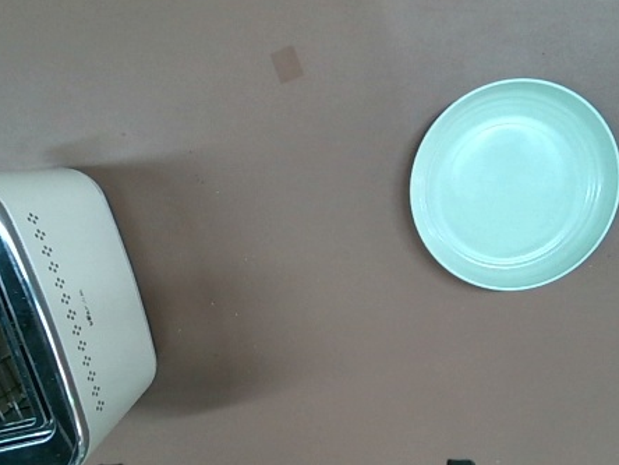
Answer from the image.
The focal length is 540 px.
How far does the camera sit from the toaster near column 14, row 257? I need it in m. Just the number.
0.381
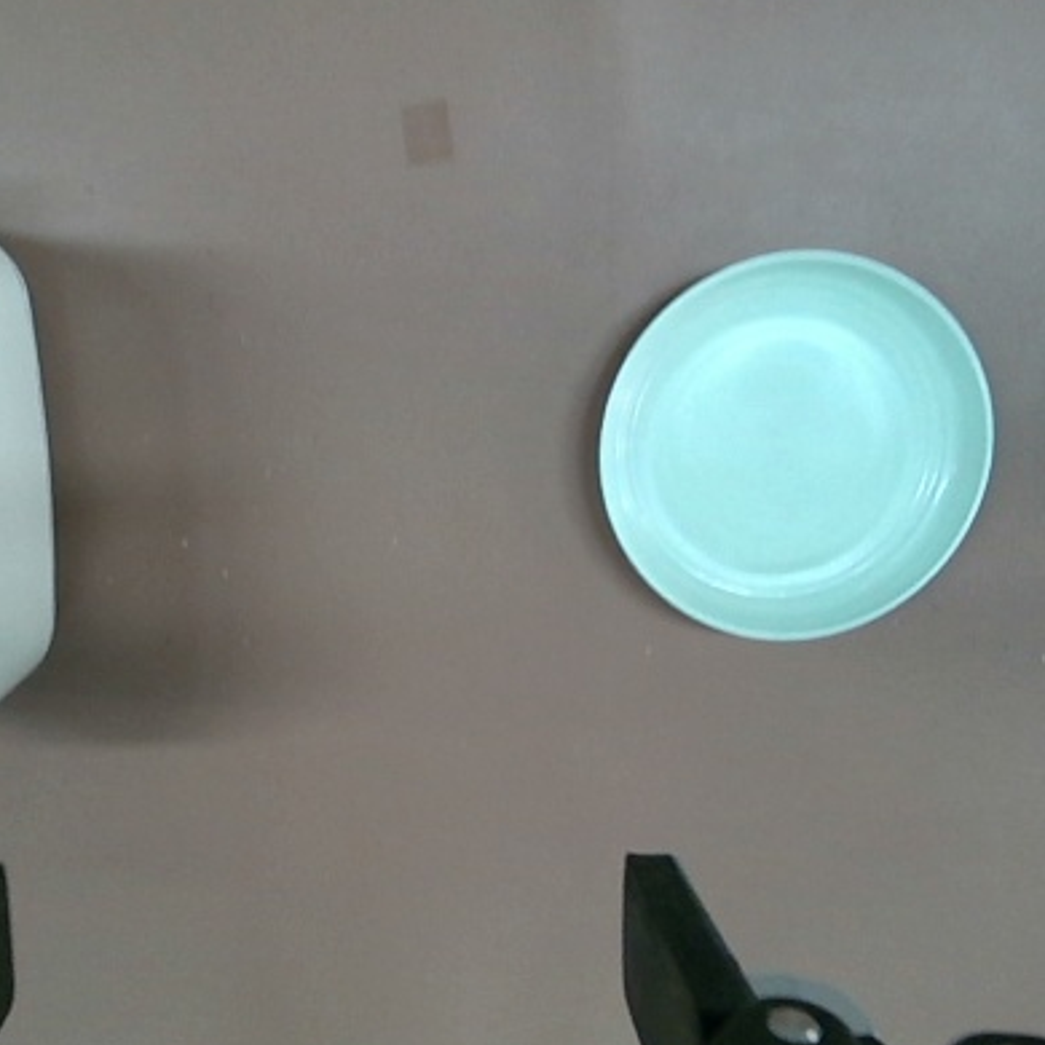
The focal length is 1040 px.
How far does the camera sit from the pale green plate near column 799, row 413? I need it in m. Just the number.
0.539
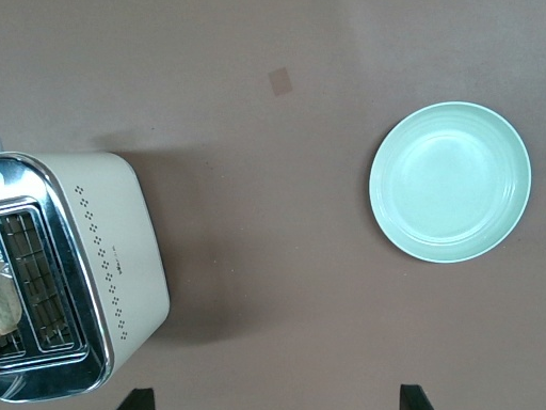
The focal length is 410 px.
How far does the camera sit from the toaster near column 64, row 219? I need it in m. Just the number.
0.380
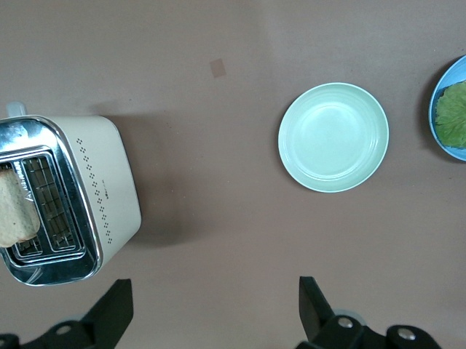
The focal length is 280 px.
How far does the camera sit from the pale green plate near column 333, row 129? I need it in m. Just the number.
0.522
